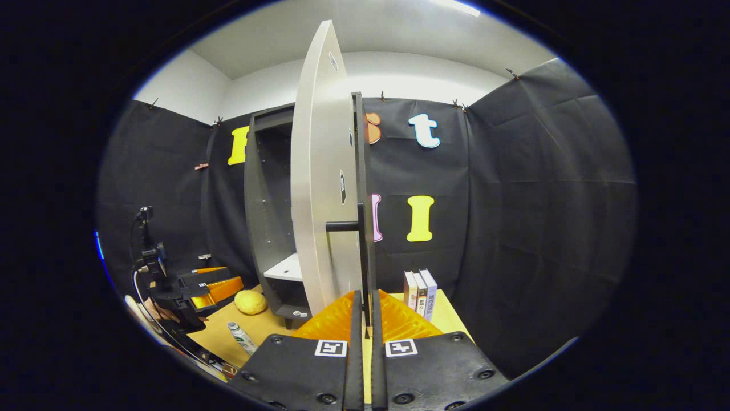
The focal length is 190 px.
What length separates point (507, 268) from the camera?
690 millimetres

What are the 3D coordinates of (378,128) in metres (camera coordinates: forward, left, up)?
(0.933, -0.070, 0.515)

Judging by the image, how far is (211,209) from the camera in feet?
2.824

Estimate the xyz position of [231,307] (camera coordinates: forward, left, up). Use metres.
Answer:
(0.599, 0.672, -0.554)

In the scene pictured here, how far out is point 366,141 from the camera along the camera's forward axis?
0.473m

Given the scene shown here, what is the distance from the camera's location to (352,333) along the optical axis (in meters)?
0.073

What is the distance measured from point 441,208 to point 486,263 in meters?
0.457

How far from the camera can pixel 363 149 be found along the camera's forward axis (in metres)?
0.438

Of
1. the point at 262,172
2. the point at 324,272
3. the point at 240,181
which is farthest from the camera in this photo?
the point at 240,181

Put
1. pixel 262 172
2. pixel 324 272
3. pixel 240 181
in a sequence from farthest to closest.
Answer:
pixel 240 181 → pixel 262 172 → pixel 324 272

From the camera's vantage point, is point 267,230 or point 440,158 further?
point 440,158

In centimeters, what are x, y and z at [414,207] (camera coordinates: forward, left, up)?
(97.3, -26.0, 1.5)

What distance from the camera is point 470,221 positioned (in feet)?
3.106

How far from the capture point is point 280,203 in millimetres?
681

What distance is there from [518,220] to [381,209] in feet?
2.355

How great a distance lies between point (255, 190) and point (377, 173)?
2.049 ft

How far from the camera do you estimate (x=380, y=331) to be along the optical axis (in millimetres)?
72

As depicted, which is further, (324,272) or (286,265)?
(286,265)

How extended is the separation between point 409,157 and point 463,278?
902mm

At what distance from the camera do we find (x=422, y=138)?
940 millimetres

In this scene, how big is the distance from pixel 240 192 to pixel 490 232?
1.433m

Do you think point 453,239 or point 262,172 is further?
point 453,239

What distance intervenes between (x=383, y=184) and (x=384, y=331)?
36.31 inches
